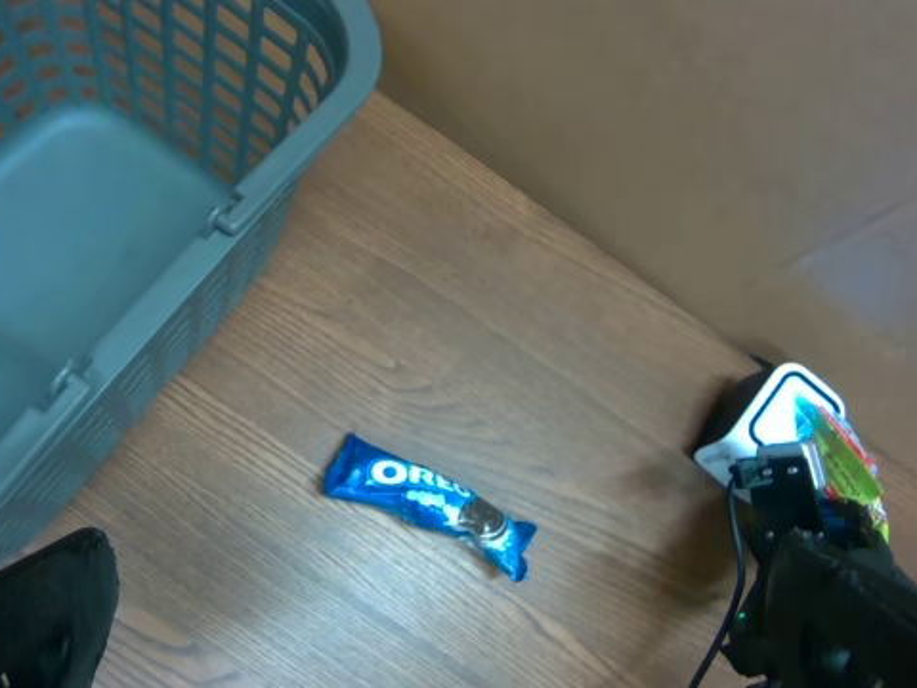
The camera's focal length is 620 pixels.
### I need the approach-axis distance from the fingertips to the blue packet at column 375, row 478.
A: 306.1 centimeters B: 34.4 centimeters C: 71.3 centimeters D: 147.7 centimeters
B

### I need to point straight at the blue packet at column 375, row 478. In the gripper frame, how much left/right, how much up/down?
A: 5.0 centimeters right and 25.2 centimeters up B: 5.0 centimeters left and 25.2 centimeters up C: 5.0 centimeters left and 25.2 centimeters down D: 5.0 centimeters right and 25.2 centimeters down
C

